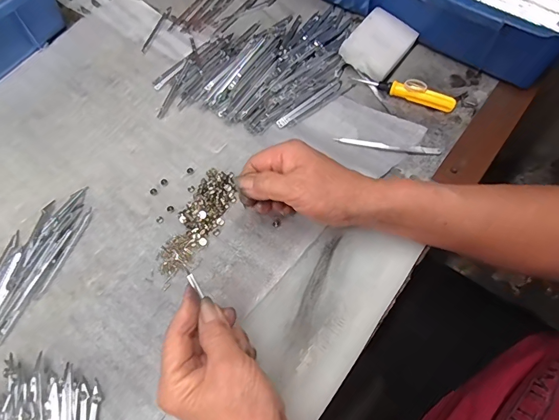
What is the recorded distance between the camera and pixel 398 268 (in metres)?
0.336

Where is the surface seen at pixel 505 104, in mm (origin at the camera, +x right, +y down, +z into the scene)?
(246, -114, 419)

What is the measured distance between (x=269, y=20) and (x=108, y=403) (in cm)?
45.1

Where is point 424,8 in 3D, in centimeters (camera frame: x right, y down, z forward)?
(15.3, -21.2, 40.5)

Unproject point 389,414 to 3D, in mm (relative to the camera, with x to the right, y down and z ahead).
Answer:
(144, 268, 504)

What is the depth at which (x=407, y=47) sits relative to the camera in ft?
1.421

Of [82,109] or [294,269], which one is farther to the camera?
[82,109]

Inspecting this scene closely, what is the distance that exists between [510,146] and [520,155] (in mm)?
35

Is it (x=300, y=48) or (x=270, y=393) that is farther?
(x=300, y=48)

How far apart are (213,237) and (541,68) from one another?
37.1 cm

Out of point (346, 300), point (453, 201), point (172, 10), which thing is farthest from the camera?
point (172, 10)

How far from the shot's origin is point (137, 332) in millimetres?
329

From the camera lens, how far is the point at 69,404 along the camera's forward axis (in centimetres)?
30.1

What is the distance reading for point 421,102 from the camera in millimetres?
414

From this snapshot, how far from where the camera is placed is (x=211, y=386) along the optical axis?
0.231 metres

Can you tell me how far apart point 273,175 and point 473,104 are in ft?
0.841

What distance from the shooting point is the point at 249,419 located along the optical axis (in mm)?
226

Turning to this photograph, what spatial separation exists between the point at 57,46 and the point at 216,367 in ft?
1.484

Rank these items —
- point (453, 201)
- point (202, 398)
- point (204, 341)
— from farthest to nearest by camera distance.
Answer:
point (453, 201) > point (204, 341) > point (202, 398)

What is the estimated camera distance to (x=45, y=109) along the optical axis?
0.438 m

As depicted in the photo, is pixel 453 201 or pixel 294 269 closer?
pixel 453 201

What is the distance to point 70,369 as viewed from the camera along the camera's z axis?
1.039 feet

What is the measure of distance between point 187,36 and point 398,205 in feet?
1.160
